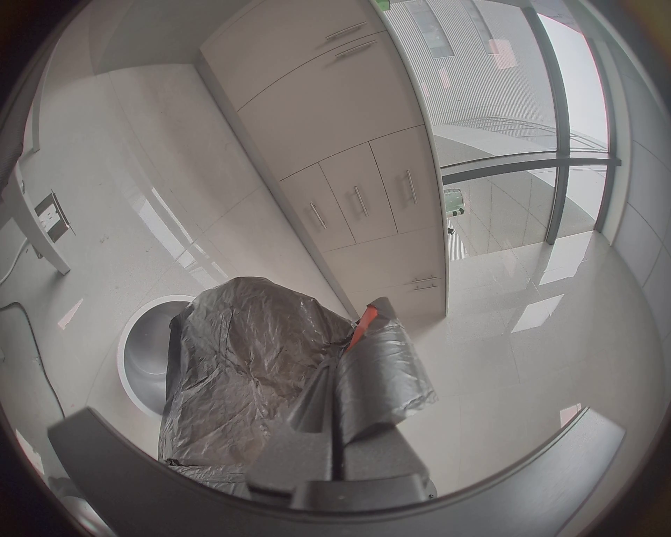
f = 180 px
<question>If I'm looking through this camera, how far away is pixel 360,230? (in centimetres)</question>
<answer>88.9 centimetres</answer>
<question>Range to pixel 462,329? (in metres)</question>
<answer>1.070 metres</answer>
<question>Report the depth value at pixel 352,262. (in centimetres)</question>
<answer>104.7 centimetres</answer>
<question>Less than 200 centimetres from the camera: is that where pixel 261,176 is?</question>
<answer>Yes</answer>
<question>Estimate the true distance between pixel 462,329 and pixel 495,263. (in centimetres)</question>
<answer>75.1 centimetres</answer>
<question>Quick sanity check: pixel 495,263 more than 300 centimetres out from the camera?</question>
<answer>No</answer>
